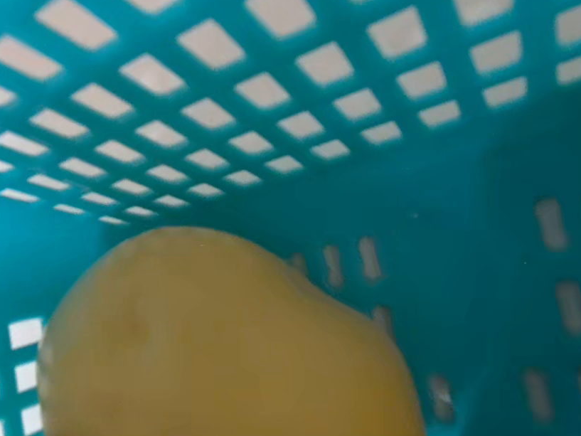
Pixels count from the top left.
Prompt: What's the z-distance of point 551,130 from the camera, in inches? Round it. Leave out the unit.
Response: 4

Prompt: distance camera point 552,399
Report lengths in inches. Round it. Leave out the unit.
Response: 4

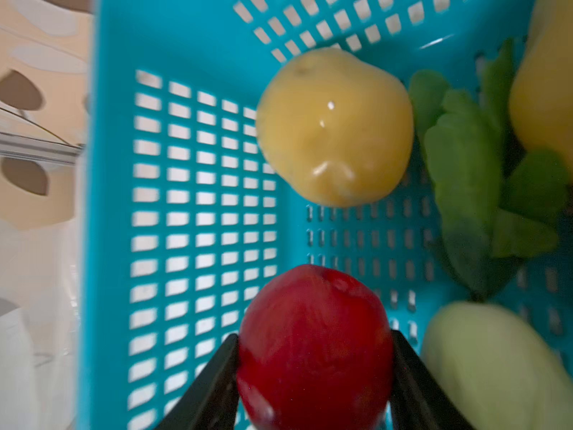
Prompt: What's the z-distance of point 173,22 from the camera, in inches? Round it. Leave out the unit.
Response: 5

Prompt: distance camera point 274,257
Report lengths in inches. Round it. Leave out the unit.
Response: 6

